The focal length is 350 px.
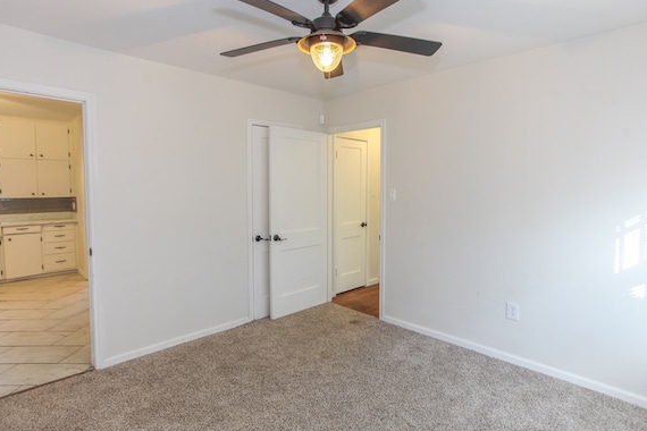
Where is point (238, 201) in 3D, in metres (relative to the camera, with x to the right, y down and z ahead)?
(-0.86, -0.15, 3.59)

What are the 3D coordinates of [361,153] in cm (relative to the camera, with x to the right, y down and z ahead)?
(52, -85, 475)

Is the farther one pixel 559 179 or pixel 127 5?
pixel 559 179

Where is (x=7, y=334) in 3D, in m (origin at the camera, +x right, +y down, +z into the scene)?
(-3.08, 1.16, 3.51)

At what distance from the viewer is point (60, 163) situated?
580cm

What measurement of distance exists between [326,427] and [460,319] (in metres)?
1.64

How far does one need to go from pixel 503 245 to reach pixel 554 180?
0.63 meters

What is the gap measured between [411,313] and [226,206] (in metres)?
2.14

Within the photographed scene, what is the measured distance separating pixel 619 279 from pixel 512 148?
1.17m

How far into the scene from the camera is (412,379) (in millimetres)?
2616

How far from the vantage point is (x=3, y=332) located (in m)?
3.54

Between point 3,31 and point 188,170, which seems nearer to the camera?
point 3,31

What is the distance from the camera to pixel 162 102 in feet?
9.94

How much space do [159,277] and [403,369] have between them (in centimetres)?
219

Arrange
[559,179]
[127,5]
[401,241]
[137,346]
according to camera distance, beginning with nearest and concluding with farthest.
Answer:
[127,5] → [559,179] → [137,346] → [401,241]

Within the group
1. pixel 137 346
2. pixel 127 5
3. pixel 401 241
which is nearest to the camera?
pixel 127 5

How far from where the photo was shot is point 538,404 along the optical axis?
2308mm

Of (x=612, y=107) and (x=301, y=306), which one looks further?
(x=301, y=306)

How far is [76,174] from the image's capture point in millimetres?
5814

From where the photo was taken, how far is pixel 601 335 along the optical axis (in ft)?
7.97

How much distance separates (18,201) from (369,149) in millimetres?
5553

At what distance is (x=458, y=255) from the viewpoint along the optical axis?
10.3 ft

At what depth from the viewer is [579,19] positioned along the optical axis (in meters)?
2.12
